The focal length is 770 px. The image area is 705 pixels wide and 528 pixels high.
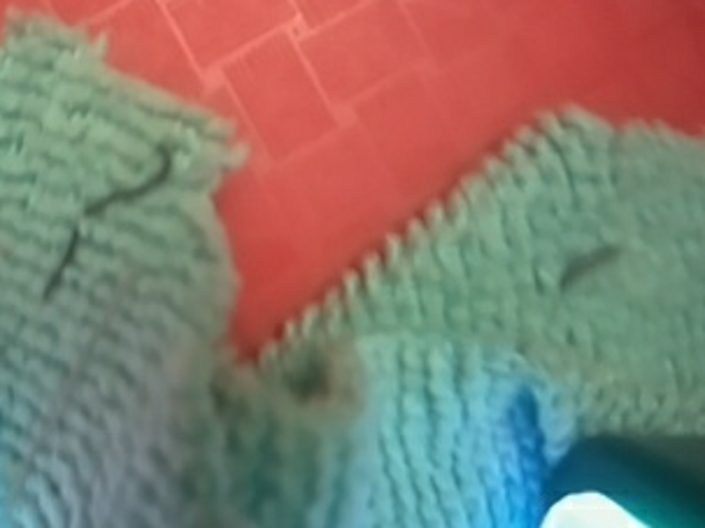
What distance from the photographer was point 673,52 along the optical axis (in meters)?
0.093

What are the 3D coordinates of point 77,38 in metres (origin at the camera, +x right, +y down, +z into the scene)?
(-0.026, -0.022, 0.072)

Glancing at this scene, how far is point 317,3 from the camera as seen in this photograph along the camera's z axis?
0.080 meters

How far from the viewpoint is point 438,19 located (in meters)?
0.084

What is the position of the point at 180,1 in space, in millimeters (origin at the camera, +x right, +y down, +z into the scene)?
(-17, -27, 75)

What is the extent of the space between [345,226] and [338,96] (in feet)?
0.045

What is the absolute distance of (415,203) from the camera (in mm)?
84

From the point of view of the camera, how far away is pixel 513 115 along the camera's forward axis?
0.286 ft

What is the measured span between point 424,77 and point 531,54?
13mm

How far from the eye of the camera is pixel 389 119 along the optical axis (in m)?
0.083

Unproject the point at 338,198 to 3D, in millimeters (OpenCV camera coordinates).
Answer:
(-1, -7, 81)

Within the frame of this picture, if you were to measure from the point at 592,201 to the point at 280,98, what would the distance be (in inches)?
1.41

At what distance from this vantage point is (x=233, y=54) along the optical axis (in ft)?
0.252

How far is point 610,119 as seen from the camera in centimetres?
9.1

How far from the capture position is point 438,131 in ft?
0.277

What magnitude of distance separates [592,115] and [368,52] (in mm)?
27
